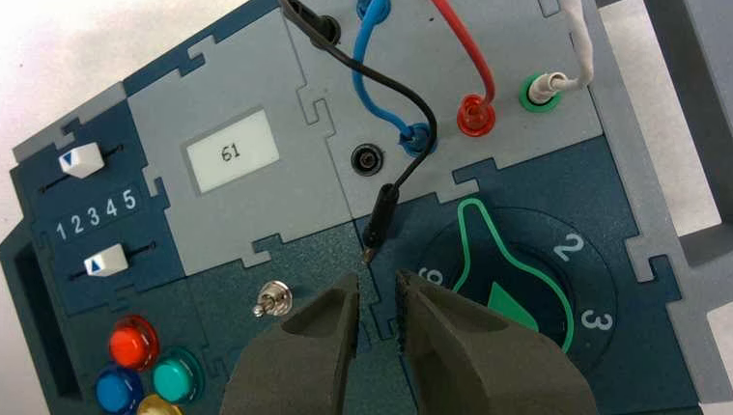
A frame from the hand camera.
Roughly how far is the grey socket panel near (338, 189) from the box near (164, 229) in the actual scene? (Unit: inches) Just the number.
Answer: 4.1
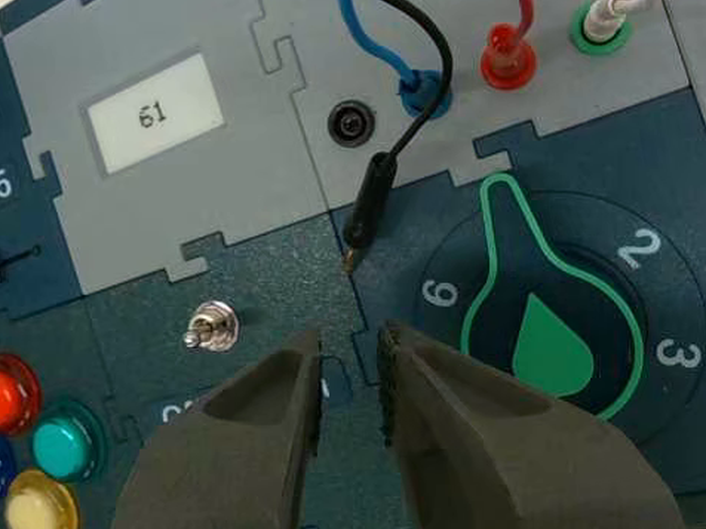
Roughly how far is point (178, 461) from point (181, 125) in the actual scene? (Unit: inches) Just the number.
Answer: 6.0
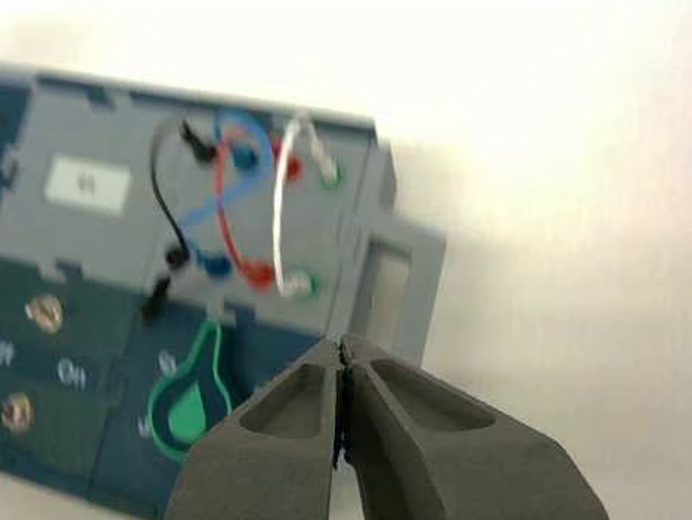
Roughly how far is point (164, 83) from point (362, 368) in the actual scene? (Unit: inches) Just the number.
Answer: 14.6
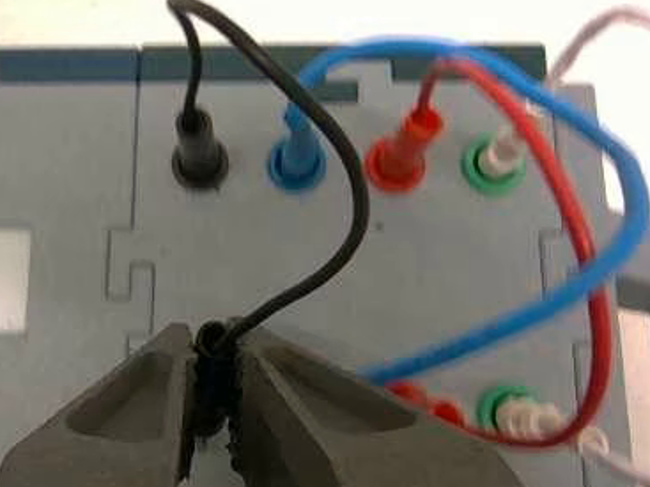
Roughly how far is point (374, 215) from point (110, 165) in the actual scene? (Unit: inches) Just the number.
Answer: 2.6
